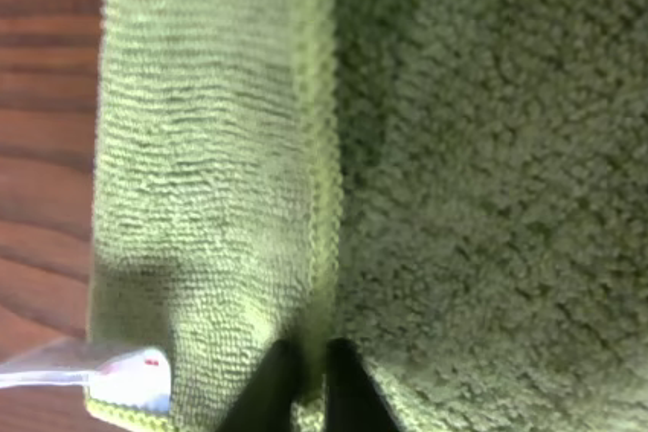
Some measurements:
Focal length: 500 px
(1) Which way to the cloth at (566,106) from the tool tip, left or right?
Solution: Right
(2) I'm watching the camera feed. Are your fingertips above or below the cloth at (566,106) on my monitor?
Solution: Below
